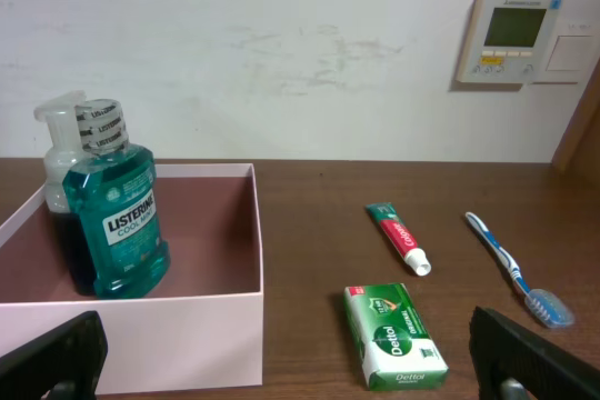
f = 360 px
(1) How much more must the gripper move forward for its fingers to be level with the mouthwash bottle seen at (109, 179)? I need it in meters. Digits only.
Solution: 0.171
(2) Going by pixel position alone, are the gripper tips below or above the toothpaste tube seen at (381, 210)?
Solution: below
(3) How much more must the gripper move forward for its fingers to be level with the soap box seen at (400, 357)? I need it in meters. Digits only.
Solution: 0.114
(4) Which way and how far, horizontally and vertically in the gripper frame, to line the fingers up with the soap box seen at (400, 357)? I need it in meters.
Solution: 0.087 right and 0.137 down
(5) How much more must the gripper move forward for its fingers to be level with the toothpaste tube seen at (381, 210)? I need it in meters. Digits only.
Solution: 0.344
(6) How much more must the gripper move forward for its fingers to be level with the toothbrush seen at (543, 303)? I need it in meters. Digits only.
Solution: 0.187
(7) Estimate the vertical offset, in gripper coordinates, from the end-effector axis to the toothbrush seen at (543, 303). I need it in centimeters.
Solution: 15.2 down
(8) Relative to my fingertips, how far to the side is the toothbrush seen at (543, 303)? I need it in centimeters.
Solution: 24.2 right
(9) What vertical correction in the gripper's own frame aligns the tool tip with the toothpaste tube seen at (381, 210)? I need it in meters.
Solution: 0.135 down
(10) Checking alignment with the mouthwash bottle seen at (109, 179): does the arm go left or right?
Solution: left
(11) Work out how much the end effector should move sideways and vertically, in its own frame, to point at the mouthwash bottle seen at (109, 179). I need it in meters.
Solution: 0.124 left and 0.025 down
